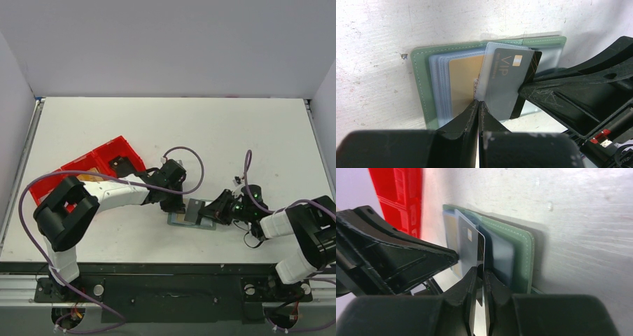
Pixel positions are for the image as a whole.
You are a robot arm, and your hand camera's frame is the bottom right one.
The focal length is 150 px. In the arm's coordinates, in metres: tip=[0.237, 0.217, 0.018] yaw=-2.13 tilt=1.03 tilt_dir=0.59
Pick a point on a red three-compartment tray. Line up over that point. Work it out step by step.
Red three-compartment tray: pixel (399, 195)
Where the gripper would land: (480, 270)
Error right in the picture ≈ -0.258 m
Error up in the picture ≈ 0.038 m
Picture right, in the arm's axes = (cos(yaw), sin(yaw)) = (cos(-2.13), sin(-2.13)) = (-0.531, -0.848)
Picture up, in the arm's axes = (-sin(yaw), cos(yaw)) = (0.848, -0.531)
Move = error right × picture right + error up × picture up = -0.258 × (-0.531, -0.848) + 0.038 × (0.848, -0.531) = (0.169, 0.199) m
Target = tip + move = (0.237, 0.217) + (0.169, 0.199) = (0.406, 0.416) m
Distance to move = √(0.169² + 0.199²) = 0.261 m
Lined up before moving (within 0.02 m)? 0.261 ≥ 0.02, so no
